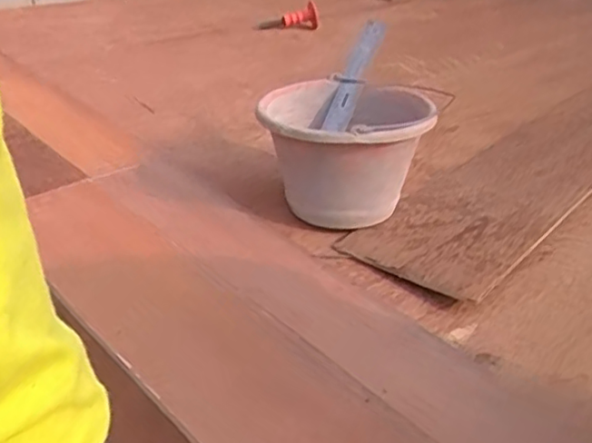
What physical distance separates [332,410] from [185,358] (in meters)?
0.17

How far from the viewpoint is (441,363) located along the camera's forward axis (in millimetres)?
692

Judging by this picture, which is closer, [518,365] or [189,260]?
[518,365]

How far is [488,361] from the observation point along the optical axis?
0.71m

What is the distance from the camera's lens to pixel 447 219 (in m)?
0.95

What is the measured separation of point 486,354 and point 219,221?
1.360 feet

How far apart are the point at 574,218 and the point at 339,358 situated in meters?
0.53

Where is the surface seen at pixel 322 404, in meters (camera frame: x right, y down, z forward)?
(0.026, 0.180, 0.621)

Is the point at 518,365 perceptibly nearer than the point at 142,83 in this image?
Yes

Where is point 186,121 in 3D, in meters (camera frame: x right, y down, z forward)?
(-0.208, -0.190, 1.200)

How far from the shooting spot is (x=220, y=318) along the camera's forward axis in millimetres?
738

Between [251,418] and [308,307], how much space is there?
0.576 feet

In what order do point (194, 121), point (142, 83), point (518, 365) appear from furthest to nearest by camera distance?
point (142, 83)
point (194, 121)
point (518, 365)

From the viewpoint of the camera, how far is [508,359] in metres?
0.72

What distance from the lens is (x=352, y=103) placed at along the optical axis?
3.044 feet

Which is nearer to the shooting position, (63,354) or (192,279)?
(63,354)

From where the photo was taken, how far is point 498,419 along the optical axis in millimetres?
627

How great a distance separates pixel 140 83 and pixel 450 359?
3.601 ft

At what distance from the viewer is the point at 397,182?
0.85m

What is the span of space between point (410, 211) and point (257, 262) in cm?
27.3

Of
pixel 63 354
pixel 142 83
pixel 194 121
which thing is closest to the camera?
pixel 63 354

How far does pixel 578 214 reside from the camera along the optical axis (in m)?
1.01

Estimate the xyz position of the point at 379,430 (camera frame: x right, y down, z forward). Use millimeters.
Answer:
(79, 200, 603)
